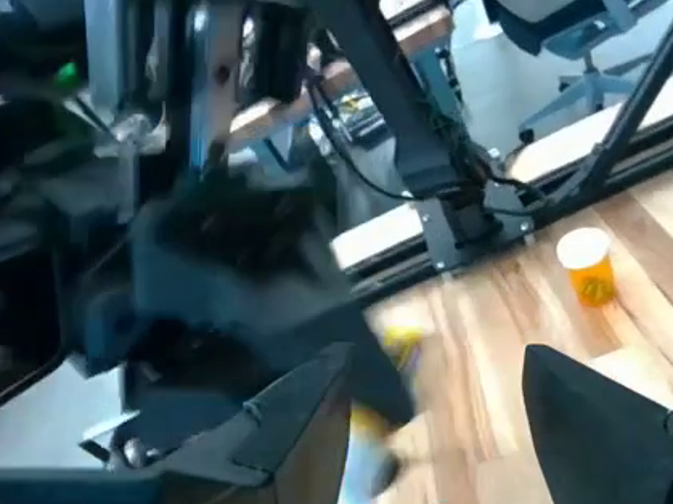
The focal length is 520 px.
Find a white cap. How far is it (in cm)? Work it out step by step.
Location: (583, 244)
Opposite edges: (556, 248), (609, 248)
Size in pixels = 609 - 556 = 53 px
Actual size: about 4.8 cm
Distance = focal length * actual size / size in pixels = 520 * 4.8 / 53 = 47.1 cm
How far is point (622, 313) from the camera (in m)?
0.494
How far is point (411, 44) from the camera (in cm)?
154.5
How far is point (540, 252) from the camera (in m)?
0.599
